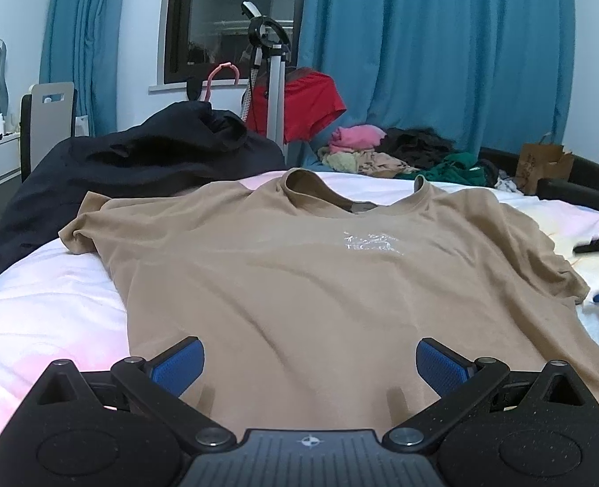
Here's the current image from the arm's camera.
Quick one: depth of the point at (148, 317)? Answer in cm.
21.0

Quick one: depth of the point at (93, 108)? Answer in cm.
147.4

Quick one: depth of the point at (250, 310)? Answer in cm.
23.2

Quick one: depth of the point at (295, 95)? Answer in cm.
118.5

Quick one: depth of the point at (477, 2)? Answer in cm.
124.8

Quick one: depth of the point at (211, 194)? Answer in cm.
41.7

